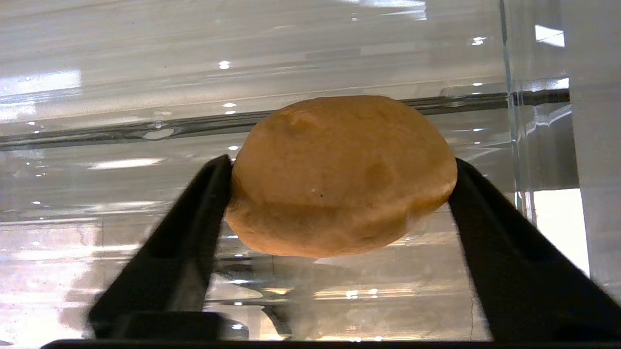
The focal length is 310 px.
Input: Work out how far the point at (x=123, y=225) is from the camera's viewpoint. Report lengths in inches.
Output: 8.3 inches
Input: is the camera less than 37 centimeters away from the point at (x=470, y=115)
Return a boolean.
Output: true
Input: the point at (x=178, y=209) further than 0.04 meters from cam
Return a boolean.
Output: true
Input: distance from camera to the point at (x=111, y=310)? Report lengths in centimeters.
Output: 6.3 centimeters
